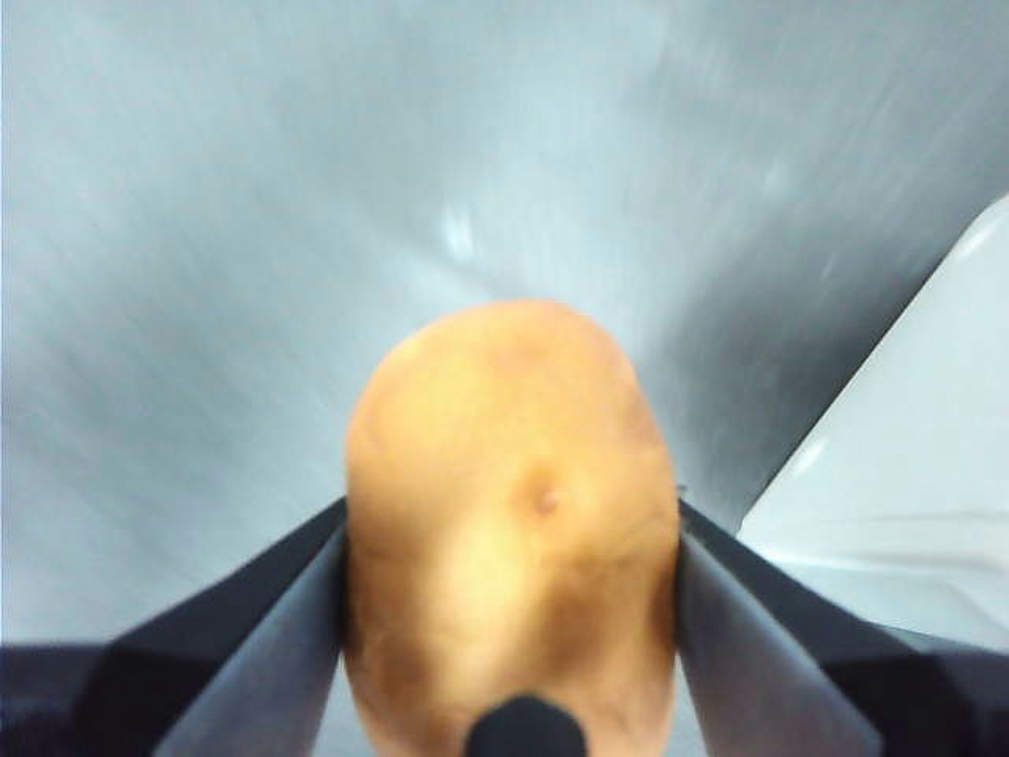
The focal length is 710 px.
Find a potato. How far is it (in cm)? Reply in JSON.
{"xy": [513, 521], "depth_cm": 9.1}
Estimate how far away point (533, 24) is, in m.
0.383
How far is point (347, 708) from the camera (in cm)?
31.9
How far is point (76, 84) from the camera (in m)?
0.366
